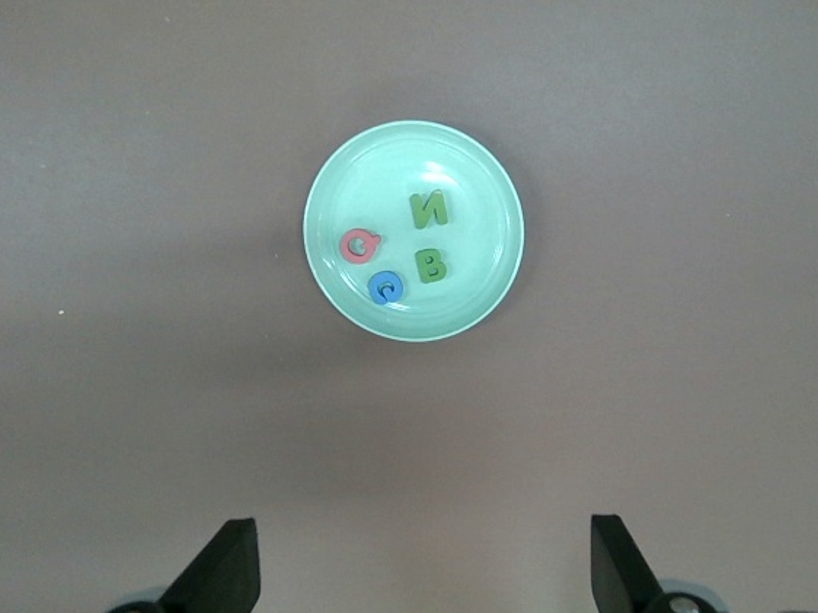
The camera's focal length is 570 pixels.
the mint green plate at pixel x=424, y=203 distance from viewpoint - 51.6 centimetres
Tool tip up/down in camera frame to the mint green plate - up
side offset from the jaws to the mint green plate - left by 2.0 centimetres
